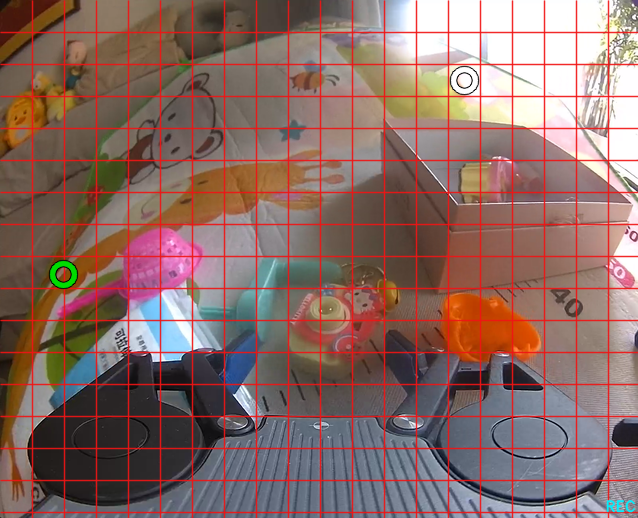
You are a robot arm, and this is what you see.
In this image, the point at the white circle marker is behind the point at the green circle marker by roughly 6 inches.
